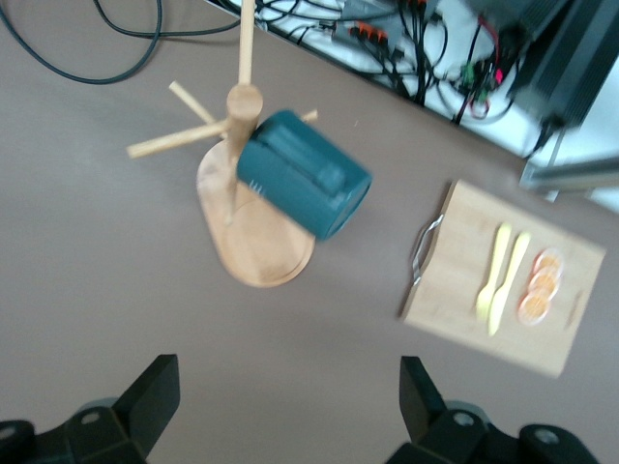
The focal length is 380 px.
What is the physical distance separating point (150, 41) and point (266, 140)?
1.107ft

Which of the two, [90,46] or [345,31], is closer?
[90,46]

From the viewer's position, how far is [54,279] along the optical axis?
0.488 meters

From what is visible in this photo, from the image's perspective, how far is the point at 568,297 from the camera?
657 millimetres

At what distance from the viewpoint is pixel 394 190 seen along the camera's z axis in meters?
0.589

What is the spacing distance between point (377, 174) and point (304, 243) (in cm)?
15.8

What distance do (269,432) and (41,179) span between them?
1.555 ft

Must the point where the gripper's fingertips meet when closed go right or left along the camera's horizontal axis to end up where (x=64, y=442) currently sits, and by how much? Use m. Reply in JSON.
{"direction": "left", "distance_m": 0.055}

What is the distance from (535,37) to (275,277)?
1.807 ft

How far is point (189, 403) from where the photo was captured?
53.3 centimetres

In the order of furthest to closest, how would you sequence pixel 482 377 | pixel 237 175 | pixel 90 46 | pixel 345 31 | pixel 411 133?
pixel 482 377 > pixel 411 133 > pixel 345 31 > pixel 90 46 > pixel 237 175

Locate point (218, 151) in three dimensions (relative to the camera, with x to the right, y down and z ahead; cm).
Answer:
(-13.1, -11.8, 51.9)

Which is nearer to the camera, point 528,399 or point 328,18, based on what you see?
point 328,18

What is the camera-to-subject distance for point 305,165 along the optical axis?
0.941ft

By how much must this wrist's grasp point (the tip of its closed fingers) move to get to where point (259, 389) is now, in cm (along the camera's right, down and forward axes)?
(-6.8, 16.5, 39.1)

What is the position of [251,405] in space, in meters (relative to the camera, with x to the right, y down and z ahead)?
(-0.090, 0.252, 0.554)

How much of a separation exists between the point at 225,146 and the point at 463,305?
447 mm

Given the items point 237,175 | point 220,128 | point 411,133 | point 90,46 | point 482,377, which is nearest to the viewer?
point 220,128

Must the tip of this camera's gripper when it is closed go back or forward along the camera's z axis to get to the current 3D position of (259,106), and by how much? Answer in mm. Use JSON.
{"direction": "forward", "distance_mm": 91}

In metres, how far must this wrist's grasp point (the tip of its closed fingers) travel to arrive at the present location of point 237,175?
0.212

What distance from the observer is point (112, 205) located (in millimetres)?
500

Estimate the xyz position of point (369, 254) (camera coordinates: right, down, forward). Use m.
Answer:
(0.089, 0.029, 0.585)

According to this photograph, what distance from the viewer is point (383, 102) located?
579mm

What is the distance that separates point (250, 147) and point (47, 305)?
1.264ft

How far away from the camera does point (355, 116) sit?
0.570 m

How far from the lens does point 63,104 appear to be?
1.578 feet
